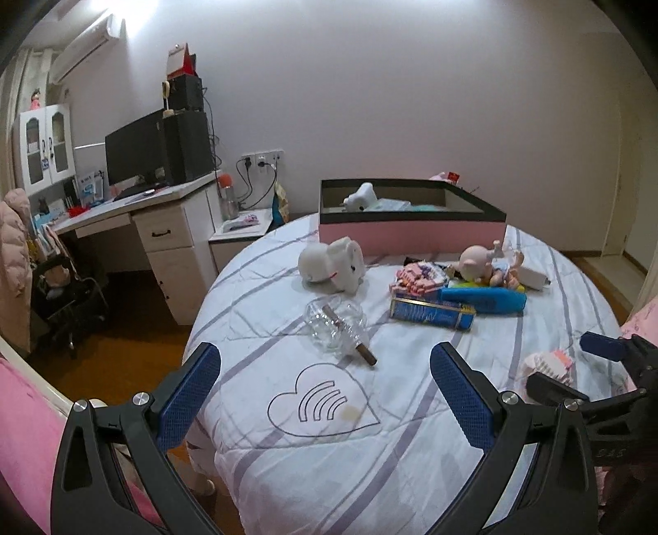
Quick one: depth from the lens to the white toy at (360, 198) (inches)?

About 16in

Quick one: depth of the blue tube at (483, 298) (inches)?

About 8in

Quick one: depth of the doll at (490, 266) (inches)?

About 9in

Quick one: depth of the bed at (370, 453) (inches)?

About 5in

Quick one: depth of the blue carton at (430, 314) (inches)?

About 8in

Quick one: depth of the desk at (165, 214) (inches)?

About 36in

